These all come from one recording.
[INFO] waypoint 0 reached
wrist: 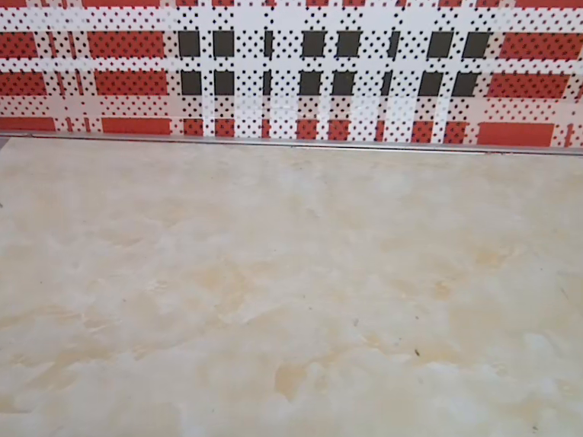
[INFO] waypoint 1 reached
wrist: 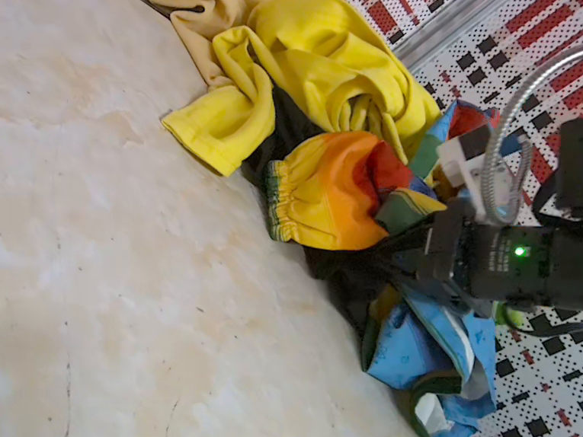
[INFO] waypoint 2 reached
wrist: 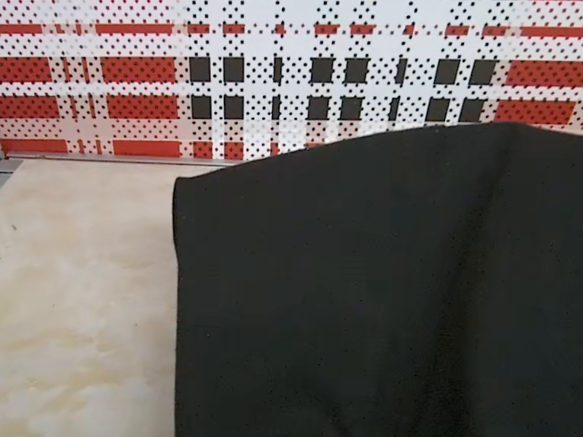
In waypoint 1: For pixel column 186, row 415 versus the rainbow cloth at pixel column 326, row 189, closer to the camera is pixel column 186, row 415.
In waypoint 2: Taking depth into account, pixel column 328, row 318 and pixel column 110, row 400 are 12.9 cm apart.
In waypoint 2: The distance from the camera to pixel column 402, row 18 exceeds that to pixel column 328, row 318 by 25.7 cm.
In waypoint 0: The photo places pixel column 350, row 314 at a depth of 29.8 cm.
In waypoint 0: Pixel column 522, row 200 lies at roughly 40.8 cm from the camera.
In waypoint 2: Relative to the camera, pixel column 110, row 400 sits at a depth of 25.0 cm.
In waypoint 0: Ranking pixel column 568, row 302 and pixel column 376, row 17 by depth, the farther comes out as pixel column 376, row 17.
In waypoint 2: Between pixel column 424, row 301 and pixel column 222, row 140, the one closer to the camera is pixel column 424, row 301.
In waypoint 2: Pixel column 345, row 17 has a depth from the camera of 45.4 cm.
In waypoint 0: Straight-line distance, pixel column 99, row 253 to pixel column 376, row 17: 29.9 cm.
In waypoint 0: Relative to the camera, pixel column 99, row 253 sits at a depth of 32.3 cm.
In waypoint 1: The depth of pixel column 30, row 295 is 22.8 cm.
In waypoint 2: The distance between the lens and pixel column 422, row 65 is 48.0 cm.
